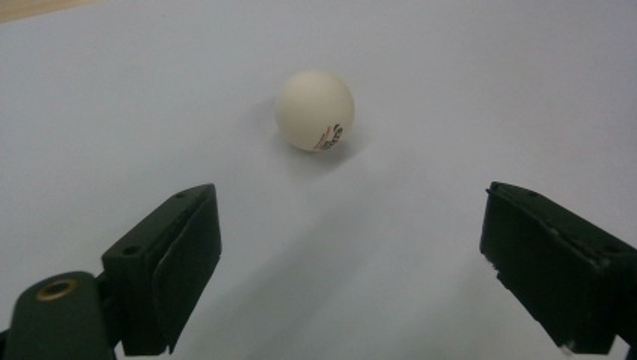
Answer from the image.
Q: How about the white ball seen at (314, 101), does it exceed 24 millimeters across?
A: yes
